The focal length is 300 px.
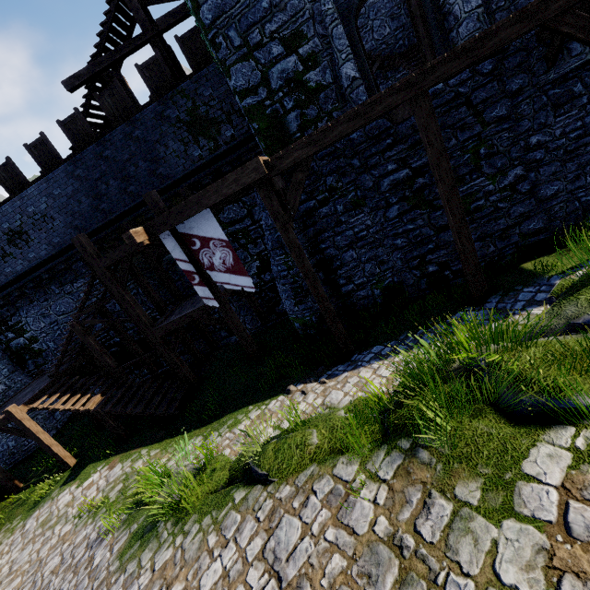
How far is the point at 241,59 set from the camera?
28.6ft

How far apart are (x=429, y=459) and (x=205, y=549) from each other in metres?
3.42

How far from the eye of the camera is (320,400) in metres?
7.68

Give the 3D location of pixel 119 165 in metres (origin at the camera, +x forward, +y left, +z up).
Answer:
(11.84, 7.05, 5.20)

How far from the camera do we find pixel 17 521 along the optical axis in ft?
33.6

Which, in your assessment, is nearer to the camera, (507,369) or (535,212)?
(507,369)

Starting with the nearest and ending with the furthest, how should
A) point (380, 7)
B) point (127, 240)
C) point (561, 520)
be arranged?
point (561, 520) → point (127, 240) → point (380, 7)

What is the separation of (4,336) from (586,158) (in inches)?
990

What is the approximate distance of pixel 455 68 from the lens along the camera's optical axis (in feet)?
19.9

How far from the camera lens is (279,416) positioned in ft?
26.0

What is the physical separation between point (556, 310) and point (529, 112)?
6945mm

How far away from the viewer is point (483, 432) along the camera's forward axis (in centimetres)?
288

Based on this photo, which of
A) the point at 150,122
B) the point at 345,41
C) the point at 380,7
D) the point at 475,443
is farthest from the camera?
the point at 380,7

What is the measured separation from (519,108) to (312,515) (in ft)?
35.8

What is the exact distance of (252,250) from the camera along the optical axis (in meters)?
13.6

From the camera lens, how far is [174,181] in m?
12.0

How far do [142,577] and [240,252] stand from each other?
11.1 metres

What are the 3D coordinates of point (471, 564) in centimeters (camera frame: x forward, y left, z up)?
(222, -133, -203)

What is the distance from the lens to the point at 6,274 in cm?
1366

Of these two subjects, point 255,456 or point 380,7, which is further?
point 380,7

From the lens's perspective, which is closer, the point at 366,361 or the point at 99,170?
the point at 366,361

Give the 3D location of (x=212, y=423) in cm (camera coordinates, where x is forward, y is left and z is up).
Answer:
(943, 264, -411)

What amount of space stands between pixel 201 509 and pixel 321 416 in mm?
2523
